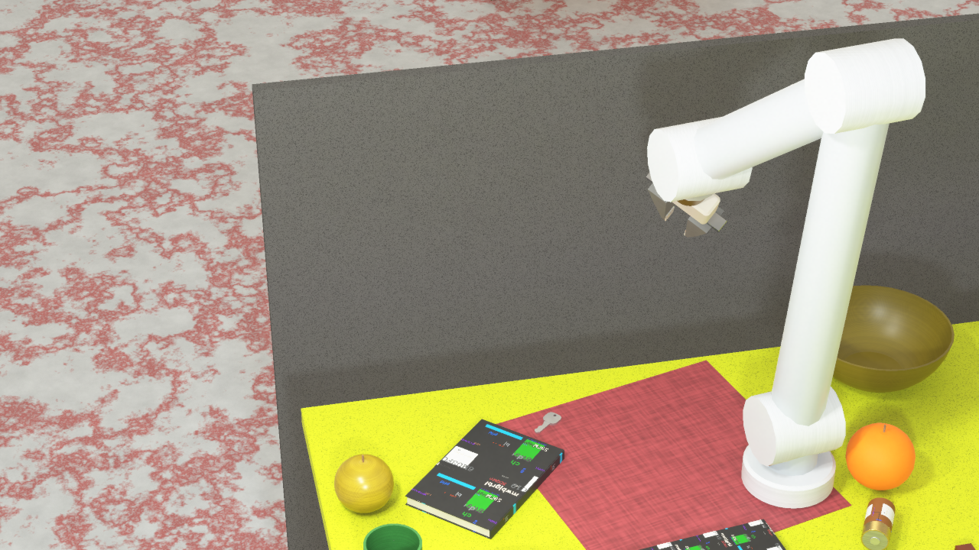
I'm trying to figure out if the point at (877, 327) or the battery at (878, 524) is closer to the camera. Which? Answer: The battery at (878, 524).
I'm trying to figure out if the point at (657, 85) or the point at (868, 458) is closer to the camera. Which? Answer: The point at (868, 458).
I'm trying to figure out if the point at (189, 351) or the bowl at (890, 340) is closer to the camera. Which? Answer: The bowl at (890, 340).
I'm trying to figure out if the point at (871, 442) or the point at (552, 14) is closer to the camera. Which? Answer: The point at (871, 442).
